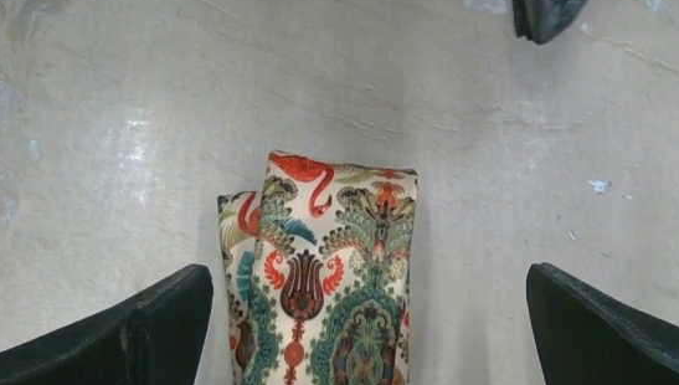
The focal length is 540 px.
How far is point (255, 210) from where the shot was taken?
166mm

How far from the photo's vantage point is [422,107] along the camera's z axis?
20.0cm

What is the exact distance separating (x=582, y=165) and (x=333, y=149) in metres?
0.10

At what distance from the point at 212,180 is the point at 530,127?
0.388ft

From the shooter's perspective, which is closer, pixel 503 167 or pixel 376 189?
pixel 376 189

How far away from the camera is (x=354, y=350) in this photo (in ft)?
0.46

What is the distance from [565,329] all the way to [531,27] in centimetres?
7.3

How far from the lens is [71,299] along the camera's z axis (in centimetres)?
17.9

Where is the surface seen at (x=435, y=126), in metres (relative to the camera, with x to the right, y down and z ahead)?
(0.036, -0.024, 0.199)

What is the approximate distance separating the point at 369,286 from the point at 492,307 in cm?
6.5

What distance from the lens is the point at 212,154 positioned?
0.628 feet

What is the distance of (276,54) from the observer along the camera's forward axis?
0.20 m

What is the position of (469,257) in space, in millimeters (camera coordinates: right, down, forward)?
(47, 23, 189)

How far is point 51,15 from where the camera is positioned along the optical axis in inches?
7.82

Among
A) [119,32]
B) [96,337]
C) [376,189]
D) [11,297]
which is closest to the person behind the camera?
[96,337]

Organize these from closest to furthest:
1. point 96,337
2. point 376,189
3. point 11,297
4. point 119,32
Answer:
1. point 96,337
2. point 376,189
3. point 11,297
4. point 119,32

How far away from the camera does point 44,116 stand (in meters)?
0.19

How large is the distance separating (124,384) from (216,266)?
8.6 centimetres

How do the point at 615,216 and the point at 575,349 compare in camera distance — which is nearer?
the point at 575,349

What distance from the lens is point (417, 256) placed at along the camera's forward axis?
0.19 meters

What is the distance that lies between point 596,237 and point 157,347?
0.16 meters

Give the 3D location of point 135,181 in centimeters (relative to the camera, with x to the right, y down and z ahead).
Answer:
(-6.9, -0.3, 18.8)
